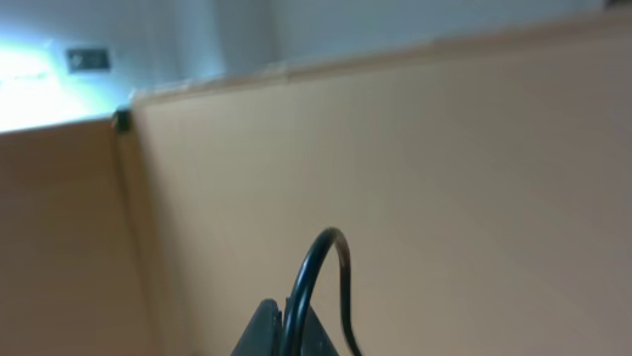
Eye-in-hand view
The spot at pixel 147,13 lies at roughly 248.3 cm from the camera.
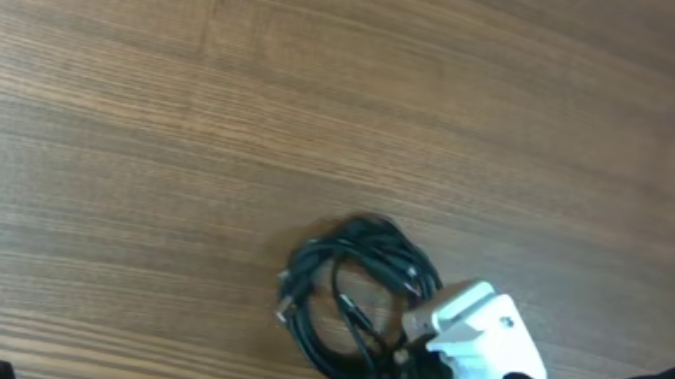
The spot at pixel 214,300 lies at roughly 33.9 cm from the camera.
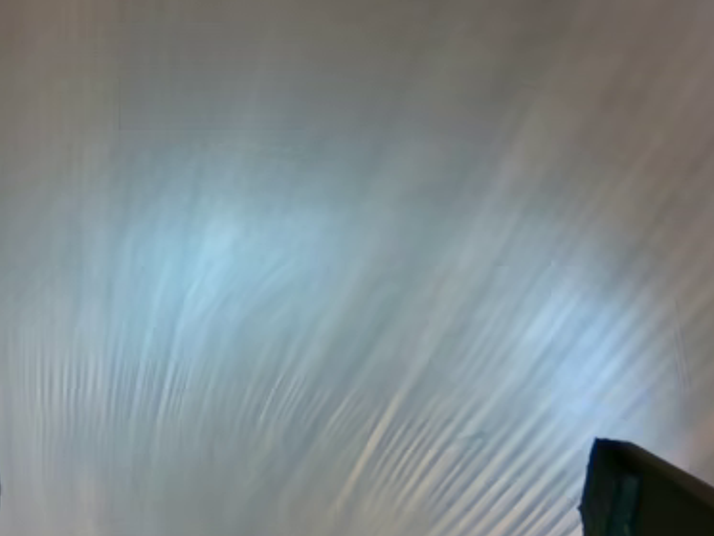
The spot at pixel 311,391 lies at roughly 25.7 cm from the camera.
